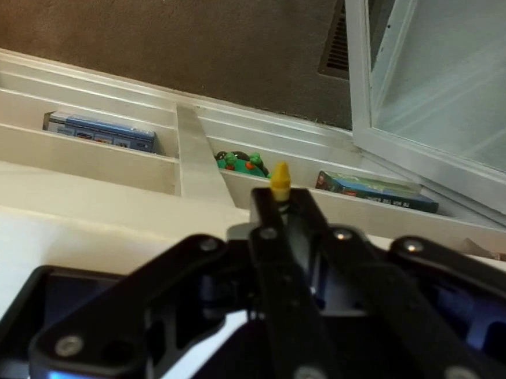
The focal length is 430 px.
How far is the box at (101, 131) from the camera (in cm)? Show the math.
Real size ~ 20.3 cm
Endpoints: (44, 119), (154, 142)
Apparent size = sqrt((154 - 44)**2 + (142 - 119)**2) = 112 px
Depth = focal length * real size / apparent size = 430 * 20.3 / 112 = 77.9 cm
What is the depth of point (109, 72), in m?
1.194
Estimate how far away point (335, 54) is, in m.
1.215
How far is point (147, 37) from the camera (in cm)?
117.4
